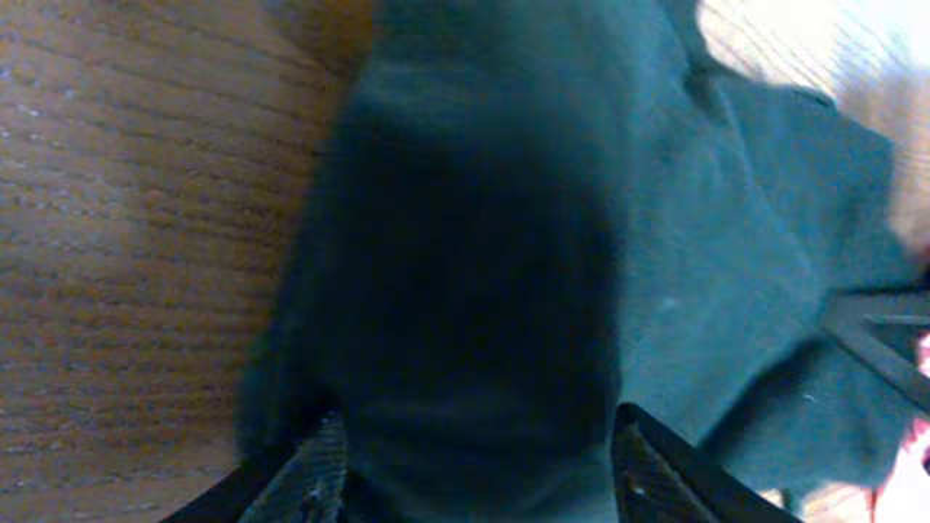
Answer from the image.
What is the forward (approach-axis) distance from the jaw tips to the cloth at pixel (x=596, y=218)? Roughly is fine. Around 6 centimeters.
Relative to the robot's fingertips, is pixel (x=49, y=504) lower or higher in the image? Lower.
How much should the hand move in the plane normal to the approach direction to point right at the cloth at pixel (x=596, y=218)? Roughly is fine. 4 centimeters right, then 2 centimeters up.
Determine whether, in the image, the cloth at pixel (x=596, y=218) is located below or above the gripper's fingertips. Above.
